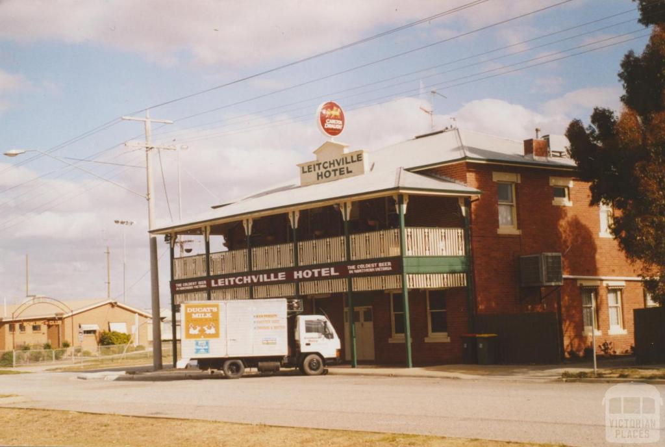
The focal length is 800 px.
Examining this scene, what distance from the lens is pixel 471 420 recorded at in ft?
40.1

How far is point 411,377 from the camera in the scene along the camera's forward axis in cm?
2334

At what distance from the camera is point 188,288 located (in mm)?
35281

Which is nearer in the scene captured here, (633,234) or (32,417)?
(32,417)

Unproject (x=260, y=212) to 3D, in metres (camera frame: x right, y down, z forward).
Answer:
(-2.77, -0.43, 30.56)

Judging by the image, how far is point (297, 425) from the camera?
12.4 metres

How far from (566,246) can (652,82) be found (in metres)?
9.09

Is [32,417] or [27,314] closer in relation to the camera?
[32,417]

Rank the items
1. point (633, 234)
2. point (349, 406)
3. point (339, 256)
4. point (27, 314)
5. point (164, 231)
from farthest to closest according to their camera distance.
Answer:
point (27, 314), point (164, 231), point (339, 256), point (633, 234), point (349, 406)

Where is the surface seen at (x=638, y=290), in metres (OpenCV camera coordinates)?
(12.70, 2.76, 33.16)

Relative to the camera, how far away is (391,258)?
2645cm

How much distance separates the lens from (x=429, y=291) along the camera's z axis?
1139 inches

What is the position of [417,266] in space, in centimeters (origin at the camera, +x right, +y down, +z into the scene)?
(280, 143, 2644)

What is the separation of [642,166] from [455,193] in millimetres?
6403

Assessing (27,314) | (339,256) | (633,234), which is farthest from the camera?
(27,314)

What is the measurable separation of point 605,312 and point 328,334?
1214cm

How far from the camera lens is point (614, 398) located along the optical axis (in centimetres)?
1420

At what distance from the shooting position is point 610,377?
18938 mm

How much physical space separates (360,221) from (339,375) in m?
7.63

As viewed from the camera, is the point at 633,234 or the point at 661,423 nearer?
the point at 661,423

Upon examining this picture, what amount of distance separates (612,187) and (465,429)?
15.7 m

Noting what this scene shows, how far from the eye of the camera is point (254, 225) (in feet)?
118

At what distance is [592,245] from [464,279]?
730cm
